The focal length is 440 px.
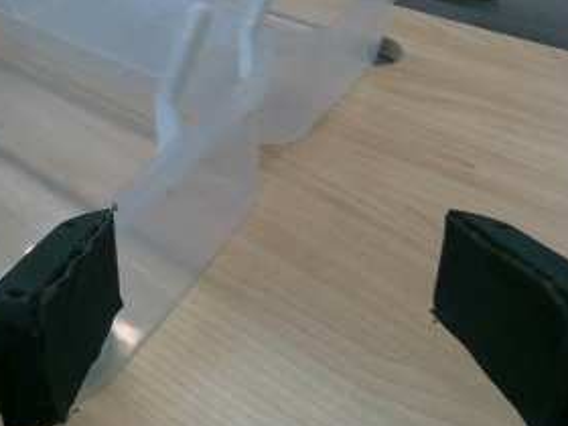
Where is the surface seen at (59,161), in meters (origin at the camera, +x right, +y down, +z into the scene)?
(-0.158, -0.036, 0.296)

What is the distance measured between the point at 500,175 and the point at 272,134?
155 millimetres

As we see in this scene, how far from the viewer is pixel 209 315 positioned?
0.23 meters

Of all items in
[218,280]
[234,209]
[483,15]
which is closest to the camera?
[218,280]

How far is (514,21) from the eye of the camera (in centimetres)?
117.3

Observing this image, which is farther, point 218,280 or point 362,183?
point 362,183

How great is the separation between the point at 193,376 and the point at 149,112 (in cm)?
20.7

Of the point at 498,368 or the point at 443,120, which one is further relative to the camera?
the point at 443,120

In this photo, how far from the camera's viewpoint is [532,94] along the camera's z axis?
368mm

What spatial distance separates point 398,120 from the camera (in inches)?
13.36

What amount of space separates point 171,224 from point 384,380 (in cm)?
14.5

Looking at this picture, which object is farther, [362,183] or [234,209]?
[362,183]

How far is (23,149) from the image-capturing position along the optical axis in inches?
11.87

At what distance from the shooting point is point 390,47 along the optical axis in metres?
0.40

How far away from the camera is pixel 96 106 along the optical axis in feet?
1.09

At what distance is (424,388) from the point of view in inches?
8.56

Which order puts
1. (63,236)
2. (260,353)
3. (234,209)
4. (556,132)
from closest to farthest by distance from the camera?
(63,236) → (260,353) → (234,209) → (556,132)

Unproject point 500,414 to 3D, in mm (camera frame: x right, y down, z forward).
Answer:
(98, 92, 212)

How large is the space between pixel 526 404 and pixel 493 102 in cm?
32.8

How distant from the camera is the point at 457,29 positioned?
0.43m

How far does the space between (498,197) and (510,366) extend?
0.24m

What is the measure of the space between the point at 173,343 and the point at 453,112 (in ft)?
0.87

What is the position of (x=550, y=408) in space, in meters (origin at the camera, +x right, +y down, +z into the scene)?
(0.041, 0.030, 0.073)
